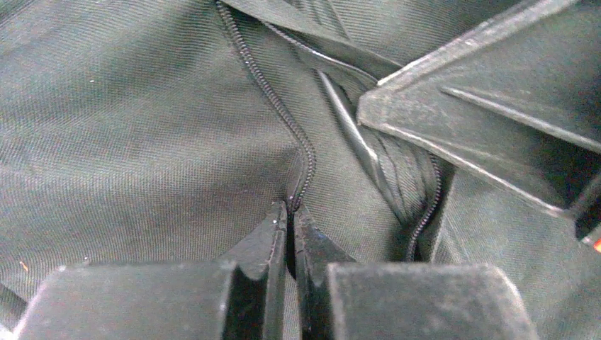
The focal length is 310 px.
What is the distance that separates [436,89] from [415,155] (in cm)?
3.5

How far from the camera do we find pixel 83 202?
127 mm

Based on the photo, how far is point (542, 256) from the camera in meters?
0.152

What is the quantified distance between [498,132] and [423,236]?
61mm

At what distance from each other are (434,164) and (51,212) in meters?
0.166

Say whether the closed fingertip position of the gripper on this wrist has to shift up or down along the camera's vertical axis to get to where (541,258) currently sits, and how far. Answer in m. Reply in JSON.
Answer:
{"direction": "down", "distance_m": 0.026}

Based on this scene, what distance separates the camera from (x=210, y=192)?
0.133 metres

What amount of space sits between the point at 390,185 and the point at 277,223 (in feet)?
0.189

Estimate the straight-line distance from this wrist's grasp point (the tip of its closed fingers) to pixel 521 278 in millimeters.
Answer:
120

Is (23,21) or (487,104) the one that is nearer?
(487,104)

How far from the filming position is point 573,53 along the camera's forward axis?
0.271 ft

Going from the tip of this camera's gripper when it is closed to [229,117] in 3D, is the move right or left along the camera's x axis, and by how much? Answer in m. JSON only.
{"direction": "left", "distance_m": 0.026}

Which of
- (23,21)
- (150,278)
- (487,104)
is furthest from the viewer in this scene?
(23,21)

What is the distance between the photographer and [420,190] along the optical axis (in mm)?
139

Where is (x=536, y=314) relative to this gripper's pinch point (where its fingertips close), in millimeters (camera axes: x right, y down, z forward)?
(123, 53, 1)

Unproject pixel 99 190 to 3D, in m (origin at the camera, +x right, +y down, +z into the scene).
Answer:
(-0.081, 0.007, 0.126)

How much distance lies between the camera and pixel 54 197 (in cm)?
12.6

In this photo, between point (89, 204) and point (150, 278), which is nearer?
point (150, 278)

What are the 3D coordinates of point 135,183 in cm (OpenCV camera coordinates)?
(-6.6, 0.4, 12.6)

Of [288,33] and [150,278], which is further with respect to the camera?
[288,33]

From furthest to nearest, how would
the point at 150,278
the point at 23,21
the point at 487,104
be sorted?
1. the point at 23,21
2. the point at 487,104
3. the point at 150,278

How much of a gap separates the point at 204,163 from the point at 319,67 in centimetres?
6.4

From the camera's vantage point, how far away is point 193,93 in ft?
0.416

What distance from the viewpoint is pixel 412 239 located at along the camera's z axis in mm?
145

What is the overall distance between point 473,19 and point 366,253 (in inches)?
4.38

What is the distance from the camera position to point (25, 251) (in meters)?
0.132

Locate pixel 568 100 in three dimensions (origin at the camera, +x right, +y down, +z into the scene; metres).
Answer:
(0.079, -0.021, 0.088)
